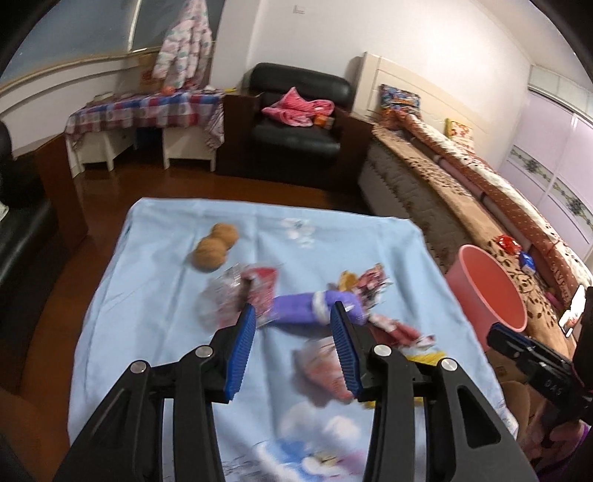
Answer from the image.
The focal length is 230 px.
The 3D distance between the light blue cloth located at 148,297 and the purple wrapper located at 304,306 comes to 0.17 metres.
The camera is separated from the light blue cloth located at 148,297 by 0.21 metres.
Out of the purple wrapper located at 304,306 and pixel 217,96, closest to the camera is the purple wrapper located at 304,306.
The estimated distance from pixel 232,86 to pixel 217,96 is 0.62 metres.
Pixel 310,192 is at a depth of 1.43 metres.
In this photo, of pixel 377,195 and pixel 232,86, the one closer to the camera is pixel 377,195.
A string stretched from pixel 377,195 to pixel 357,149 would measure 0.34 metres.
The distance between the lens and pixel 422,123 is 1.21 metres.
